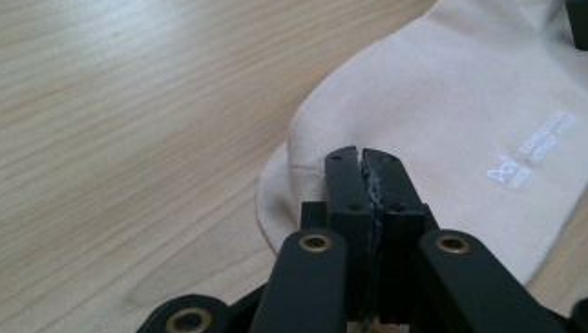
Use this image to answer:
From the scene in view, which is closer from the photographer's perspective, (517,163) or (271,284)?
(271,284)

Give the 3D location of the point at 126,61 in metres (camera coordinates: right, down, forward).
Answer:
(-0.060, -0.038, 0.147)

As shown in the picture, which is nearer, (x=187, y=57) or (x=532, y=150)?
(x=532, y=150)

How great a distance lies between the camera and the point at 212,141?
0.427 ft

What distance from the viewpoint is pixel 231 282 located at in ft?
0.346

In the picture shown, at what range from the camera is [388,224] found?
7.5 cm

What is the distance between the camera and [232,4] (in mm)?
170

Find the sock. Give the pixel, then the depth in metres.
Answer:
(479,92), 0.137 metres

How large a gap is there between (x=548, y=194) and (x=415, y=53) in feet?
0.214

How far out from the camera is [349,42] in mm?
163

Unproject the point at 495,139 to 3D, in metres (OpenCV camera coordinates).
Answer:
(0.065, -0.009, 0.124)

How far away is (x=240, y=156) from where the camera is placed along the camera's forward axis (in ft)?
0.420

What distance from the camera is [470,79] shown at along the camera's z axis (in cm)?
14.0

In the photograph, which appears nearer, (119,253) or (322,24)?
(119,253)

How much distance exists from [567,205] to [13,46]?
0.642 ft

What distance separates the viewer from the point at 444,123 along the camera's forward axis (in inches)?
4.89

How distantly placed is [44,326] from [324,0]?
0.511 feet

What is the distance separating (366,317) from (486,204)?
0.050 metres
